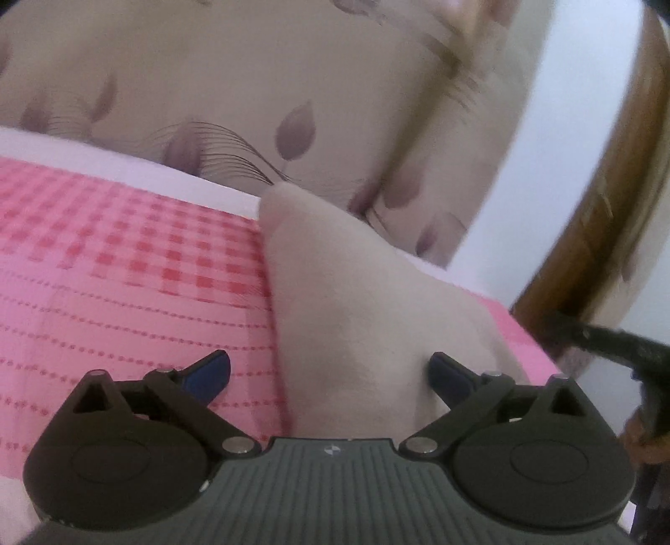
Not the pixel distance, the real one: how far is the bed seen at (x=104, y=268) from the surface at (x=573, y=433) in centimeters? Digits only.
23.4
Looking at this photo, what's the depth of the bed seen at (x=104, y=268) in centimeters? Digits only.
16.3
Is the surface at (x=221, y=210) or is the surface at (x=160, y=285) the farther one from the camera?
surface at (x=221, y=210)
Distance of the surface at (x=573, y=433) from the lens in centimeters? Digits only.
5.0
What's the z-distance of the surface at (x=330, y=87) from the camera in centimeters? Digits only.
36.6
How far is the surface at (x=370, y=128) from me, looking through this camera in centimeters? Digits only.
41.6
Tell me how far into the scene the surface at (x=493, y=92) sits, measured from the camera. (in centimeters) Digits only.
40.7
